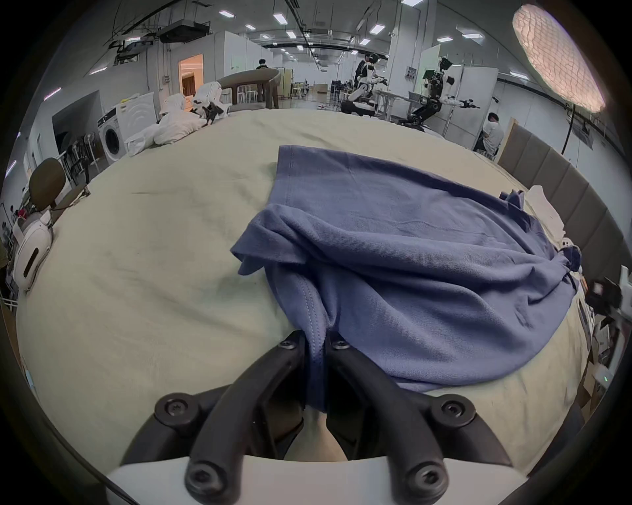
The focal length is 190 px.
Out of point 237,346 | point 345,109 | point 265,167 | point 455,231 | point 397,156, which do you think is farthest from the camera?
point 345,109

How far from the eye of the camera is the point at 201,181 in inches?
8.10

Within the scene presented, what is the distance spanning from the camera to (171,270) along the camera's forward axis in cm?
11.9

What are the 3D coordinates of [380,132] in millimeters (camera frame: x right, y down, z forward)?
(192, -360, 462)

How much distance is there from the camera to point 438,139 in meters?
0.640

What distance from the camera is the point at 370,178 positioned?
0.220 meters

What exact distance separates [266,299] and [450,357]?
131mm

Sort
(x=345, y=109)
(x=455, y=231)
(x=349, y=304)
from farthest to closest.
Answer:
1. (x=345, y=109)
2. (x=455, y=231)
3. (x=349, y=304)

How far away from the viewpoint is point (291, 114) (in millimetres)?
544

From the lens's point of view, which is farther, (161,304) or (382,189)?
(382,189)

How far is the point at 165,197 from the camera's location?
0.181 m

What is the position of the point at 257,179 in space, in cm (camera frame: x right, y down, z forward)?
(-7.1, -8.9, 20.9)

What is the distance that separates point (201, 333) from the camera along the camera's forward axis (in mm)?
93

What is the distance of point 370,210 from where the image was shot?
18.2 cm

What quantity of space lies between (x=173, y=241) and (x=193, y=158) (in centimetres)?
22.2

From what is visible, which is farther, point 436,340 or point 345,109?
point 345,109

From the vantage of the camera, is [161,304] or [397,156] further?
[397,156]

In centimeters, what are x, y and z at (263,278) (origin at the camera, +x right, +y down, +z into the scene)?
(-3.7, 1.8, 12.4)

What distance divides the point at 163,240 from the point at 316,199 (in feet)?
0.522

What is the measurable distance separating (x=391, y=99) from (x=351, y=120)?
3855 millimetres

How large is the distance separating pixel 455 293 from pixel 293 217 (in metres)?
0.130

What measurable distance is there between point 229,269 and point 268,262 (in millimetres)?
34

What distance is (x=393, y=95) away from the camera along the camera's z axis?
2.580 metres
